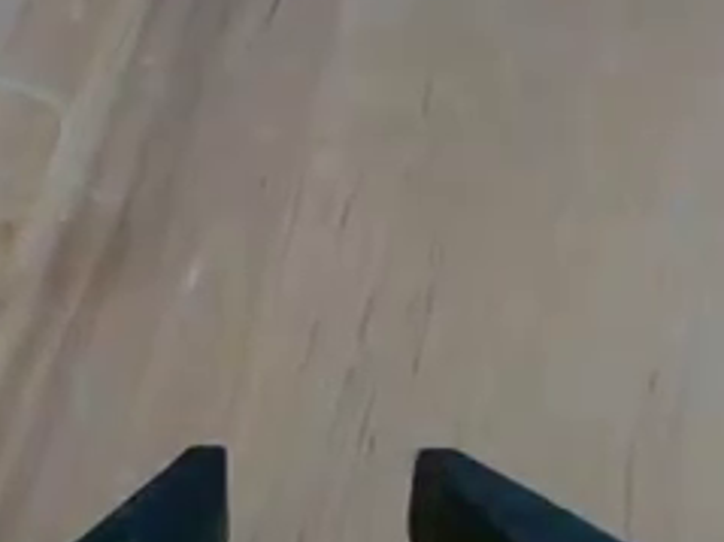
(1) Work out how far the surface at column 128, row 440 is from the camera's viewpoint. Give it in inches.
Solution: 5.6 inches
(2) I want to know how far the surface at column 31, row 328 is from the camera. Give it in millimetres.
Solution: 151 millimetres
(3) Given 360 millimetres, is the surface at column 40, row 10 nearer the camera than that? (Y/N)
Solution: Y
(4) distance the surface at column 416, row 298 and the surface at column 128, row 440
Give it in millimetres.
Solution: 50 millimetres
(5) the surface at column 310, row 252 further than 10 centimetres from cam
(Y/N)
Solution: Y
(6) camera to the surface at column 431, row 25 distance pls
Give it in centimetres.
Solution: 18.4 centimetres
